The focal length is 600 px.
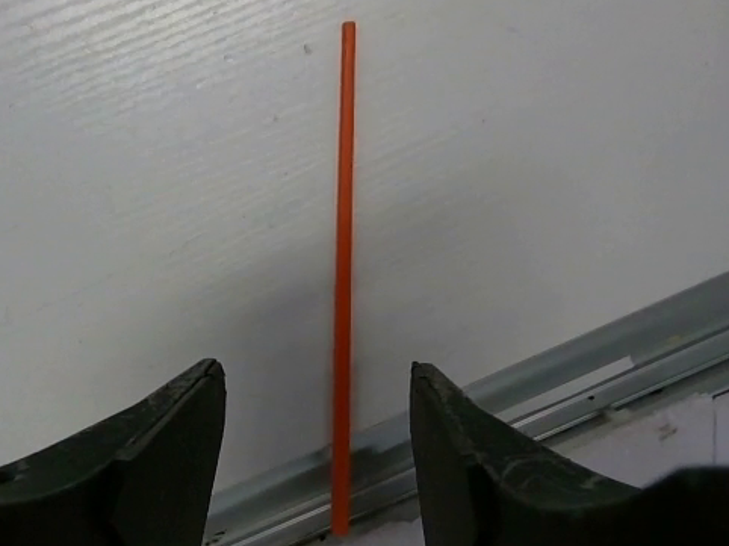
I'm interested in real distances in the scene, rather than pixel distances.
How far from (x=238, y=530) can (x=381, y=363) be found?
0.299 ft

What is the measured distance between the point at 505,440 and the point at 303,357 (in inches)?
5.28

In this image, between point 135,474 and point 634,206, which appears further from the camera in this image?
point 634,206

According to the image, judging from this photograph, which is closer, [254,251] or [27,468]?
[27,468]

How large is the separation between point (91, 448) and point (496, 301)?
0.166m

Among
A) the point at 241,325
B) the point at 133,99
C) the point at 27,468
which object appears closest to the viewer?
the point at 27,468

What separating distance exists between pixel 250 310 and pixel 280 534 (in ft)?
0.318

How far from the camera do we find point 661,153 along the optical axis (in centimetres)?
22.0

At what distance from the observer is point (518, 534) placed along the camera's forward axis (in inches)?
2.25

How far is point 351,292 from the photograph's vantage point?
0.705 feet

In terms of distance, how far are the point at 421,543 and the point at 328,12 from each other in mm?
204

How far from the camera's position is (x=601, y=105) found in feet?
0.697

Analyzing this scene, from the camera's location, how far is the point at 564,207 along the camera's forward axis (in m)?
0.219

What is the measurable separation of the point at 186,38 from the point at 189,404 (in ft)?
0.415

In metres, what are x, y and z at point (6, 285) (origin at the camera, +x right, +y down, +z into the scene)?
(-0.121, 0.004, 0.195)

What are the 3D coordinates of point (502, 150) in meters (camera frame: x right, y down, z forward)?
(0.048, -0.042, 0.211)

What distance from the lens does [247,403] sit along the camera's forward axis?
219mm

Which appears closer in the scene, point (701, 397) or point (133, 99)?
point (133, 99)

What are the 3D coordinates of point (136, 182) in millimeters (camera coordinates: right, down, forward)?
(-75, -30, 194)

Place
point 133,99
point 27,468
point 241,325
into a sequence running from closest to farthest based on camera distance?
point 27,468 < point 133,99 < point 241,325

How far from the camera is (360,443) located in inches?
9.08

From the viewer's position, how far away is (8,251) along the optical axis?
0.193 m

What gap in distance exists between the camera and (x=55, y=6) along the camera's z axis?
0.178m
